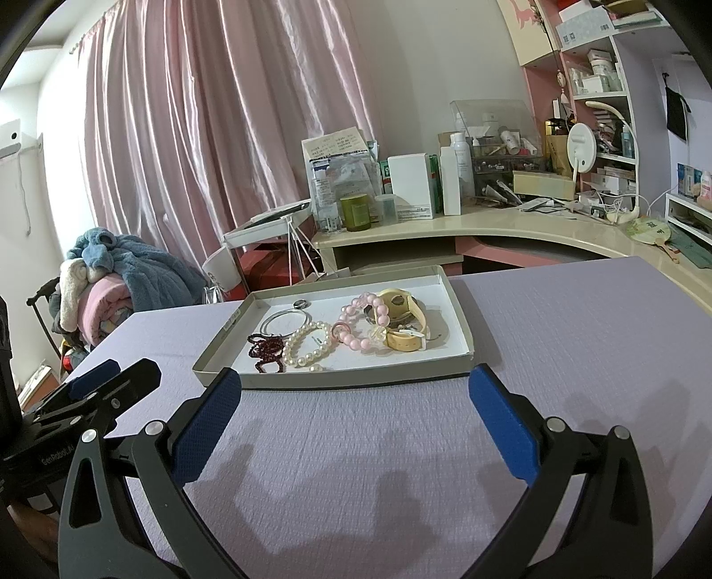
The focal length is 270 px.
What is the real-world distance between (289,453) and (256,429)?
0.04 m

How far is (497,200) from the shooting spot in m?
0.75

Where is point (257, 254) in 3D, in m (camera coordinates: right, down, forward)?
(-0.328, -0.116, 0.875)

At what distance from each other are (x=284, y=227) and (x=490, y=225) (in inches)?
20.58

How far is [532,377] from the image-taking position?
20.1 cm

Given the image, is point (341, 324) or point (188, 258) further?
point (188, 258)

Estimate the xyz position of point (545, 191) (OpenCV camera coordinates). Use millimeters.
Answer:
(610, -314, 685)

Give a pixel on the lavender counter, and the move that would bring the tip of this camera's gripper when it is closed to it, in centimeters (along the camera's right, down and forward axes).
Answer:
[579,334], offset (24.1, 1.2, 9.2)

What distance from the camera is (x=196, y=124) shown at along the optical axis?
2.658 ft

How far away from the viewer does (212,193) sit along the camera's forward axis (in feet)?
3.15

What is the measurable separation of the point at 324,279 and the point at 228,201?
632mm

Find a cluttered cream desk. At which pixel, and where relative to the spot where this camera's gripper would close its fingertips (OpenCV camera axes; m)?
(512, 227), offset (0.379, -0.186, 0.448)

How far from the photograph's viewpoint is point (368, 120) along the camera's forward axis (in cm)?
83.9

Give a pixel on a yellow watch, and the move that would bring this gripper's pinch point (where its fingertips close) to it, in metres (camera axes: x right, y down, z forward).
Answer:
(401, 321), offset (0.052, 0.000, 0.186)

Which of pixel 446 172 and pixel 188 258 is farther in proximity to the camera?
pixel 188 258

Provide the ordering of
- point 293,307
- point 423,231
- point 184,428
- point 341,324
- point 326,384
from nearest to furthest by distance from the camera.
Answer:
point 184,428, point 326,384, point 341,324, point 293,307, point 423,231

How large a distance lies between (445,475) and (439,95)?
114.5 cm

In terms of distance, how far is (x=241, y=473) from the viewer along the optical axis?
0.17 m

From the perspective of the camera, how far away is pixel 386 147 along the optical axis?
3.119ft

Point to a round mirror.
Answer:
(581,147)

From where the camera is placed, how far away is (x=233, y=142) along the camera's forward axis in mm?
932
